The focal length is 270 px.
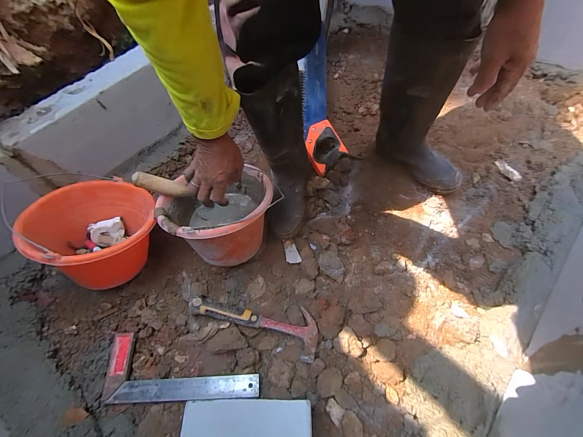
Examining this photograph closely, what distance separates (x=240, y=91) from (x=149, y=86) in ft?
1.591

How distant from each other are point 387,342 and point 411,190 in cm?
38.1

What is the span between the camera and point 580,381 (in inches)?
13.23

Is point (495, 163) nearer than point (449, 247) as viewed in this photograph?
No

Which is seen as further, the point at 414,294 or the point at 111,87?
the point at 111,87

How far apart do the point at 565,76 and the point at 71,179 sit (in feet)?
4.809

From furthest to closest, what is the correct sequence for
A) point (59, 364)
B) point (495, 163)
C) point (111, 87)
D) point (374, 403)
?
point (495, 163) → point (111, 87) → point (59, 364) → point (374, 403)

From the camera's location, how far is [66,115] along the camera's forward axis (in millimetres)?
623

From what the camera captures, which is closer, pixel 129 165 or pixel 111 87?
pixel 111 87

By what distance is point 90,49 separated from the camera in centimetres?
74.5

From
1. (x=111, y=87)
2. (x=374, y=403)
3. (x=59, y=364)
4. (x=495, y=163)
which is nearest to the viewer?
(x=374, y=403)

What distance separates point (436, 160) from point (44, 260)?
0.848m

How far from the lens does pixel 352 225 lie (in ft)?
2.305

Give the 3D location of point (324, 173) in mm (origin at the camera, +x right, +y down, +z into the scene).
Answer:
(90, -125, 755)

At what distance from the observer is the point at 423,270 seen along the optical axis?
64.2cm

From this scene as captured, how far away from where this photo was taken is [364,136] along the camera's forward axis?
84.5 cm

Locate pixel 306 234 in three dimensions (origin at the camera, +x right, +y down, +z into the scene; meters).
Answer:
(0.037, 0.041, 0.700)

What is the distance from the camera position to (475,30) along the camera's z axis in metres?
0.431

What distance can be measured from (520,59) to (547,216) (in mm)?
441

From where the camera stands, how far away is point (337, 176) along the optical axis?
0.757 meters

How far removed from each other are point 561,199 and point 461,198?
19.8 centimetres

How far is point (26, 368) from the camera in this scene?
553 millimetres

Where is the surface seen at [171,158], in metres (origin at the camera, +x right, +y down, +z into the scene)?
(-0.360, -0.181, 0.824)
